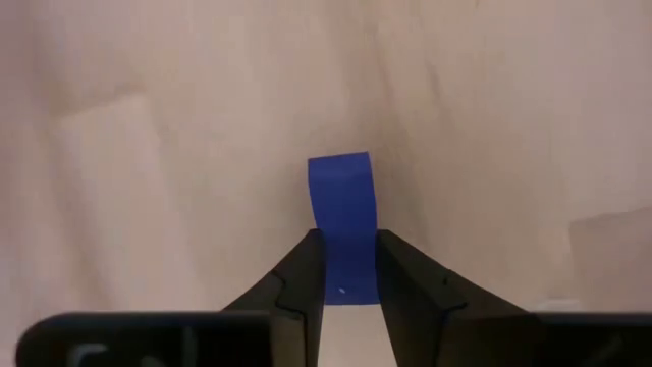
What depth does the camera see the spot at pixel [206, 82] at in mm?
Answer:
121 mm
I'd like to know the distance between the spot at pixel [134, 166] and the spot at pixel [206, 82]. [mm]
Answer:
44 mm
What's the straight distance from the spot at pixel [397, 94] over to the spot at pixel [25, 168] in mm?
Answer:
152 mm
Judge whether the spot at pixel [397, 94] lies more than 250 mm away from the camera.
Answer:
no
Where along the depth axis is the spot at pixel [134, 166], counting from the camera in mm?
Answer:
129 mm
what is distance of the spot at pixel [219, 221] to the camera
[mm]
Answer:
127 mm
Need the closer of the spot at pixel [25, 168] and the spot at pixel [338, 89] to the camera.
Answer:
the spot at pixel [338, 89]
